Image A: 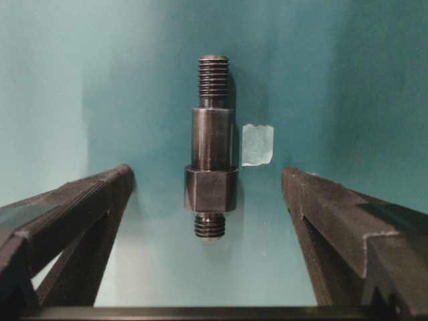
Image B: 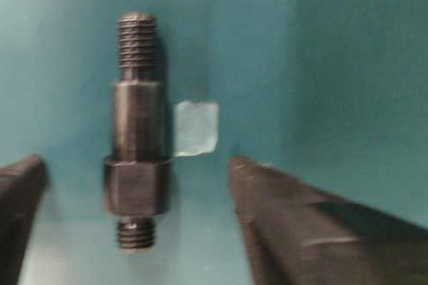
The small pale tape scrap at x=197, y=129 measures 1.3 centimeters across.
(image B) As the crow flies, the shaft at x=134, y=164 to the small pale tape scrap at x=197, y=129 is 2.5 centimeters.
